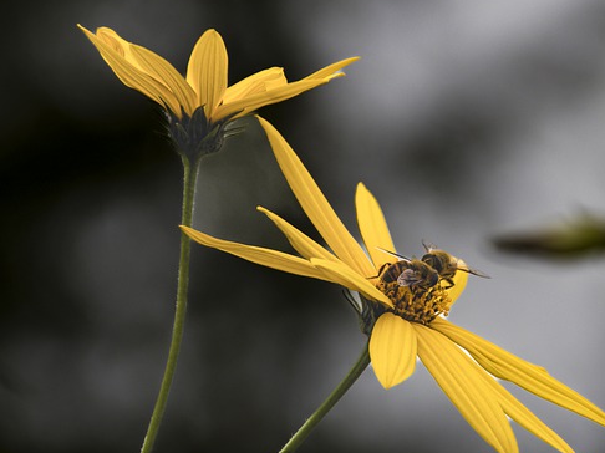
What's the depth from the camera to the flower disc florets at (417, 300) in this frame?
Approximately 23.9 cm

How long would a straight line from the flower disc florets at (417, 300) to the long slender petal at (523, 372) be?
Approximately 3.2 cm

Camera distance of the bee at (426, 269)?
Approximately 23.6 cm

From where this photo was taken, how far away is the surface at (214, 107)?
Approximately 22.2 cm

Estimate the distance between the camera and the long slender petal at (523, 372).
Approximately 21.3 cm

